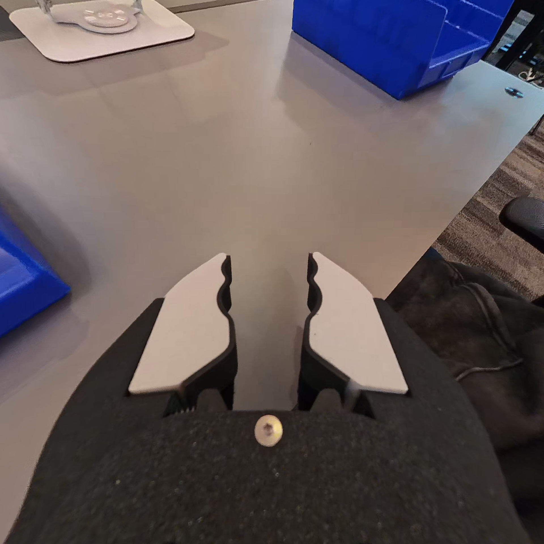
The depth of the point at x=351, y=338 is seventy-five millimetres.
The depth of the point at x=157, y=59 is three hundred thirty-six millimetres.
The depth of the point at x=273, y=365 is one hundred sixty-eight millimetres.
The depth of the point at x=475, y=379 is two hundred sixteen millimetres.
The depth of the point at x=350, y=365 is sixty-six millimetres.
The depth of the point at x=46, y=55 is three hundred one millimetres.
